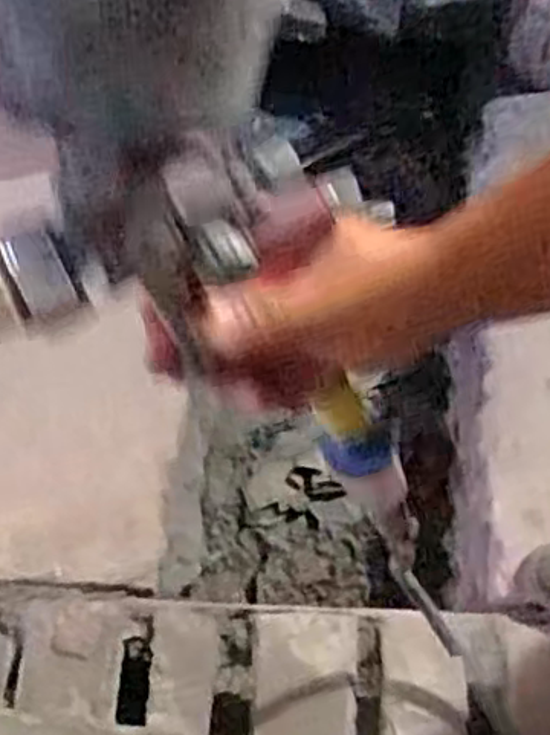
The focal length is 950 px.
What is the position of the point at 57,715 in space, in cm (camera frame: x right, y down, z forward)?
(-23.2, 37.1, 100.4)

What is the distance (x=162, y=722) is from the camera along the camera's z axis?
100.1cm

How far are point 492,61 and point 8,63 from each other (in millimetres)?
1181

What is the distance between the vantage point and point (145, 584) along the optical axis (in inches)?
42.95

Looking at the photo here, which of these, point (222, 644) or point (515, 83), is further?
point (515, 83)

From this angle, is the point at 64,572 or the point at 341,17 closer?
the point at 64,572

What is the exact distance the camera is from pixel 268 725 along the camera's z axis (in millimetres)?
984

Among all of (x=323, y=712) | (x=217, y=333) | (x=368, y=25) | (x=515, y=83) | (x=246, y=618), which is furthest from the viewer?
(x=368, y=25)

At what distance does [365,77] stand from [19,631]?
99.8 cm

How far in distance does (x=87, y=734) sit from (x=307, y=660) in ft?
0.80

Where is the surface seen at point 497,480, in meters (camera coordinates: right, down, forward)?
(0.253, 0.129, 1.074)

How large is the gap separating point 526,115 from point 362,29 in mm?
310

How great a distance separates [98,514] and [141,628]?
0.458 ft

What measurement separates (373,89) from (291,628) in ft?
3.00

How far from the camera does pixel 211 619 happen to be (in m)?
1.07

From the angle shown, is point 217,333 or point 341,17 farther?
point 341,17

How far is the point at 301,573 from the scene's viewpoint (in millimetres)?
1300

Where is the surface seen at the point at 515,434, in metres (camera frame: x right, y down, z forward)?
(0.278, 0.078, 1.090)

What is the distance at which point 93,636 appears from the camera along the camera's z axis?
1.04 m

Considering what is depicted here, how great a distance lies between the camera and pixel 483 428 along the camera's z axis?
1.08 metres

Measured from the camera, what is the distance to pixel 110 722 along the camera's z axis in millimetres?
1001

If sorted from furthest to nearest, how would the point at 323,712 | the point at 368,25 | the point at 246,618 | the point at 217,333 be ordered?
the point at 368,25 > the point at 246,618 > the point at 323,712 > the point at 217,333

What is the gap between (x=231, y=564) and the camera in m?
1.34
